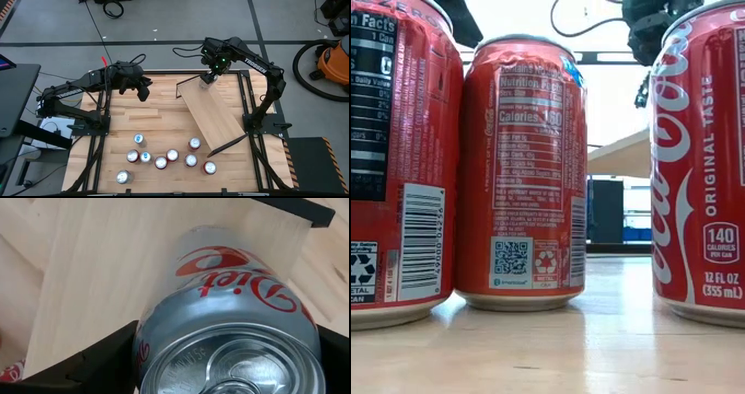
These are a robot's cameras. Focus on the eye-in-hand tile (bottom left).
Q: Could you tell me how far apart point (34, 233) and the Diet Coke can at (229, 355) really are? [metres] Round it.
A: It comes to 0.40 m.
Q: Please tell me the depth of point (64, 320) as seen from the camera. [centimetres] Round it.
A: 24 cm, roughly.
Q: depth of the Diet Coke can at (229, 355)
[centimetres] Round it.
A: It's about 8 cm away.
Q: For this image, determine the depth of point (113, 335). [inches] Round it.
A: Around 4 in.
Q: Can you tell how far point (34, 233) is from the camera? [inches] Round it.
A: Roughly 15 in.
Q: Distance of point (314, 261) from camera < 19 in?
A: yes
